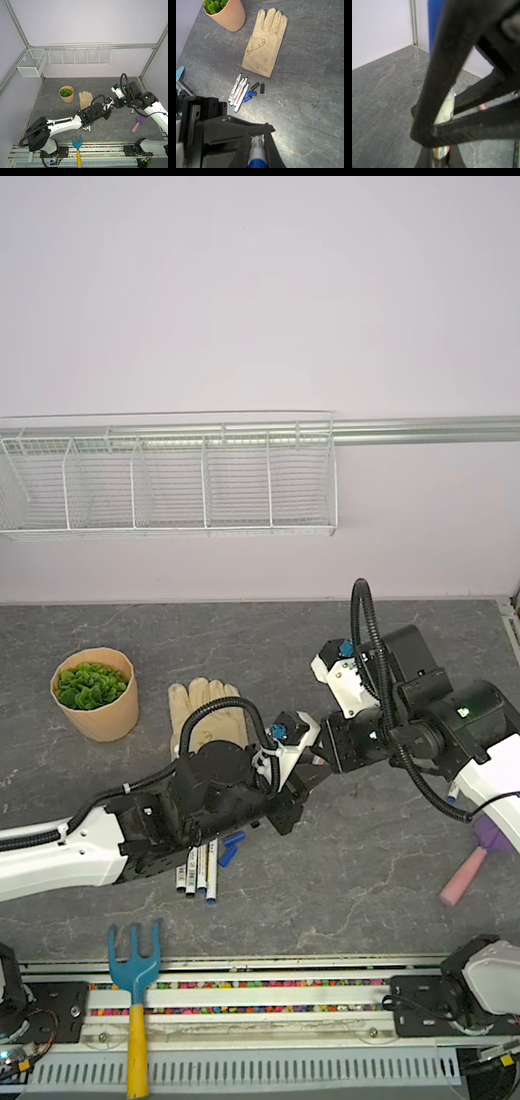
<question>I need to know whether the blue cap at (257, 162) is less than 0.046 m from the hand's fingertips.
1: Yes 2: No</question>
<answer>1</answer>
<question>how far from the held pen at (257, 145) are the gripper tips right now
1: 0.03 m 2: 0.02 m</question>
<answer>2</answer>
